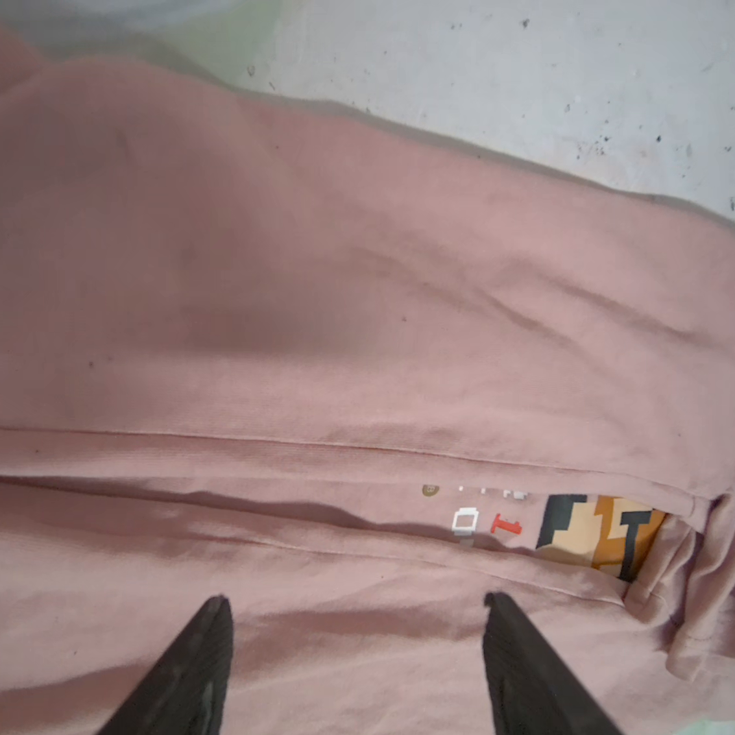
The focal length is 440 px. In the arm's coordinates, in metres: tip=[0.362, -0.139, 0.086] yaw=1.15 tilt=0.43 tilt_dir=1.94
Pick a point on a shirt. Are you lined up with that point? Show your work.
Shirt: at (293, 303)
Going straight down, the gripper lands at: (296, 490)
Gap right in the picture ≈ 0.001 m
Gap up in the picture ≈ 0.064 m
Picture right, in the arm's axes = (cos(yaw), sin(yaw)) = (cos(1.15), sin(1.15)) = (0.408, 0.913)
Picture up, in the arm's axes = (-sin(yaw), cos(yaw)) = (-0.913, 0.408)
Move = gap right × picture right + gap up × picture up = 0.001 × (0.408, 0.913) + 0.064 × (-0.913, 0.408) = (-0.058, 0.027) m
Goal = tip + move = (0.362, -0.139) + (-0.058, 0.027) = (0.304, -0.112) m
Length of the move = √((-0.058)² + 0.027²) = 0.064 m
Lined up (within 0.02 m)? 0.064 ≥ 0.02, so no
